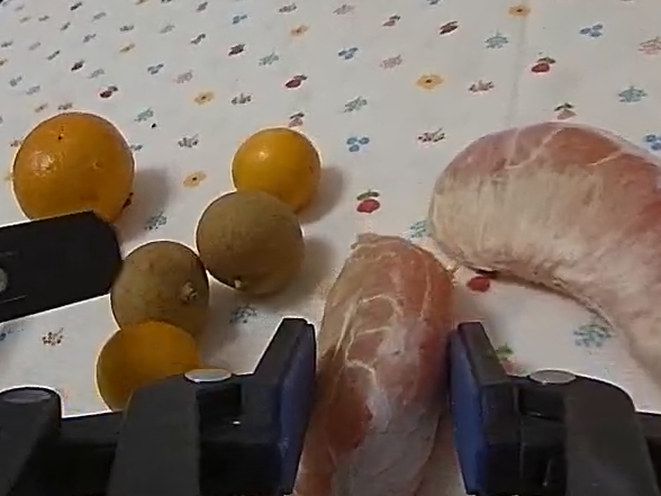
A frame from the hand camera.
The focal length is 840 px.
How wide do my fingers need to spread to hold the kiwi at pixel 247,236, in cm?
Answer:
2.7
quick check: the kiwi at pixel 247,236 or the orange at pixel 72,164 closer to cam?
Answer:
kiwi
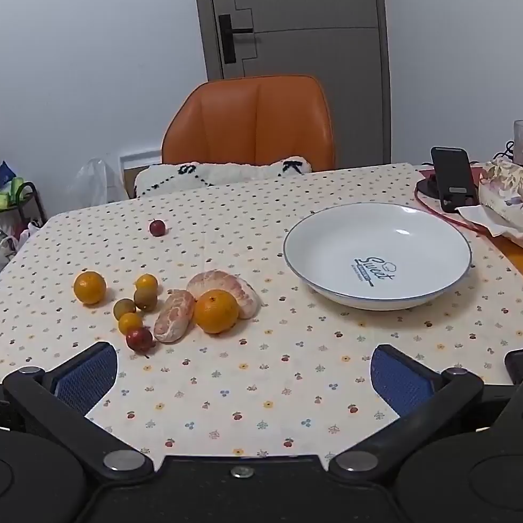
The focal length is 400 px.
How wide do my fingers need to spread to hold the orange at pixel 217,309, in cm?
Answer:
4.0
quick check: the orange at pixel 217,309 or the white plate at pixel 373,256 closer to cam?
Answer:
orange
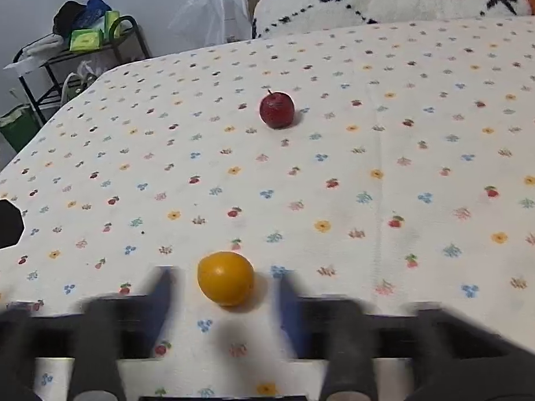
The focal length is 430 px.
How wide do my fingers need to spread to hold the small orange fruit at pixel 225,274, in cm?
Answer:
2.4
quick check: the red fruit at pixel 276,110 or the small orange fruit at pixel 225,274 closer to cam?
Answer:
small orange fruit
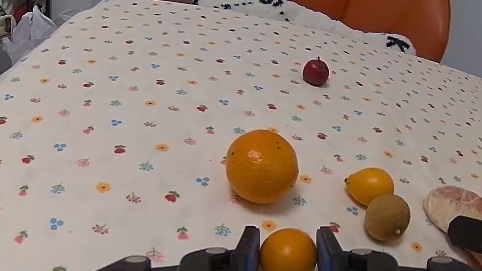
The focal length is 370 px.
How wide do my fingers need to spread to hold the brown kiwi at pixel 388,216, in cm?
Answer:
2.5
quick check: the red fruit at pixel 317,71 or the large orange at pixel 262,169 closer to cam?
Answer:
large orange
